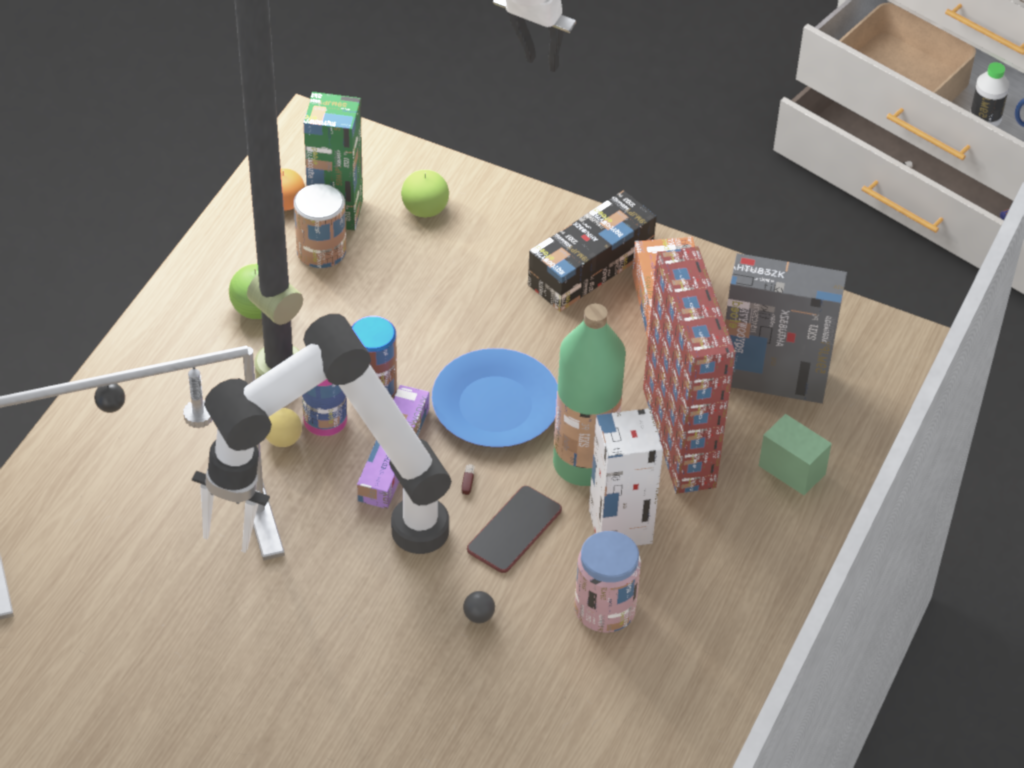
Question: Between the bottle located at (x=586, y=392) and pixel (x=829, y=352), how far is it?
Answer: 39cm

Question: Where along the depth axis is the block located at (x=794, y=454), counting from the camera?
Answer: 351cm

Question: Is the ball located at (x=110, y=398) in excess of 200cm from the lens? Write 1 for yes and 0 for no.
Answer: 1

